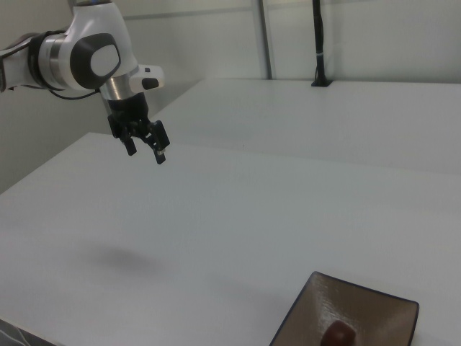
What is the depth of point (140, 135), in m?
0.93
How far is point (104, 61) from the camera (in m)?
0.76
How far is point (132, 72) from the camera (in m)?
0.85
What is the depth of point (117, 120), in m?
0.91
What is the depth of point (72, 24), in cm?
76.5
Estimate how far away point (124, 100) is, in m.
0.89
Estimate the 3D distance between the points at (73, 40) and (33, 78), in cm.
11.0
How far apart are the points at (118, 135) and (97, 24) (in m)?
0.29
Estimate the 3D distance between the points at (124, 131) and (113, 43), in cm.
22.6
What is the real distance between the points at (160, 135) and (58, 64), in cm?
25.3
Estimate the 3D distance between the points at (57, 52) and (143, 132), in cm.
24.9
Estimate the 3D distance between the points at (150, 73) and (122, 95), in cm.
6.9
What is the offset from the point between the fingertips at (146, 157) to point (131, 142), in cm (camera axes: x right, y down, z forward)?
-3.7, -3.5, 1.0
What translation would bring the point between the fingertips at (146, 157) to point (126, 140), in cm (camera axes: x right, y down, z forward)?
-4.6, -3.9, -0.3
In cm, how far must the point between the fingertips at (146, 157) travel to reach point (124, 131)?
8.0
